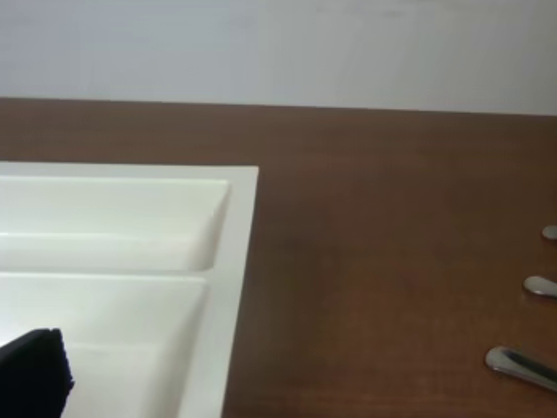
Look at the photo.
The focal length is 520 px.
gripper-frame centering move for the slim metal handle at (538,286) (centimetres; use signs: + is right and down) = [15.4, 15.2]
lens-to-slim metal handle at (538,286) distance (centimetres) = 35.6
